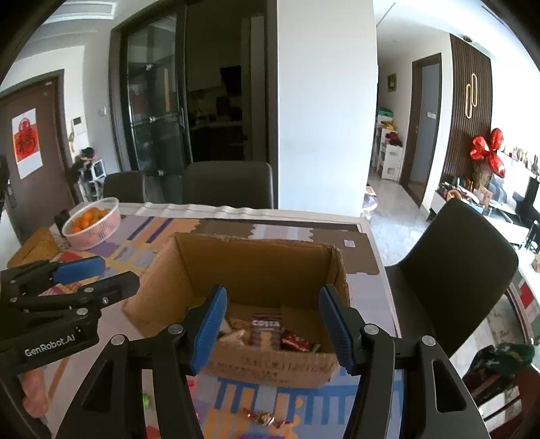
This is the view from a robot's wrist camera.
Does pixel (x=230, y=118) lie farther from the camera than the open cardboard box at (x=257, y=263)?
Yes
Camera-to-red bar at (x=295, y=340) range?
26.6 cm
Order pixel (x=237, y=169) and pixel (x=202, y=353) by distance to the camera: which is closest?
Pixel (x=202, y=353)
